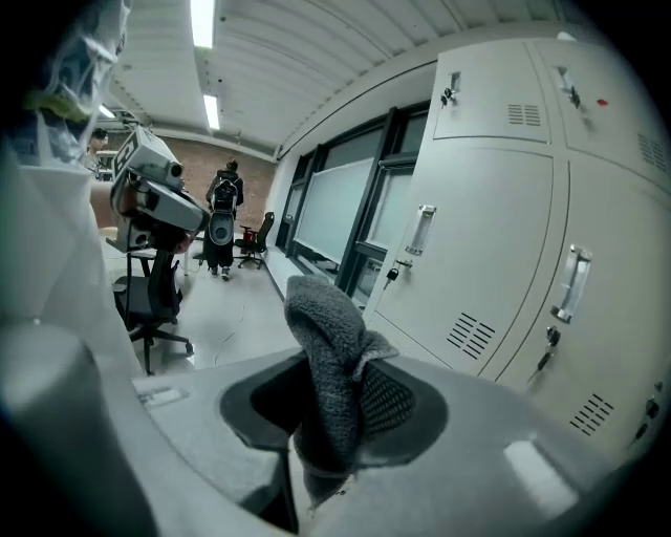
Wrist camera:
(1) Looking at this photo, what's the depth of the doors at x=478, y=261? Tell me briefly.
Solution: About 22 cm from the camera.
(2) Give the depth of the point at x=324, y=301 relative to the camera. Answer in a sentence.
Solution: I'd say 9 cm.
(3) How far into the scene is the point at x=295, y=168, counting from the camera? Tell me briefly.
Solution: Roughly 337 cm from the viewpoint.
(4) closer one? the point at x=247, y=244 / the dark grey fleecy cloth at x=328, y=358
Tell me briefly.
Solution: the dark grey fleecy cloth at x=328, y=358
(5) From where this photo was taken, how far away is the point at x=327, y=135? Tell me briefly.
Solution: Close to 222 cm.
(6) Need depth of the point at x=238, y=312 from the camera. Answer in a sentence.
Solution: That's 159 cm.
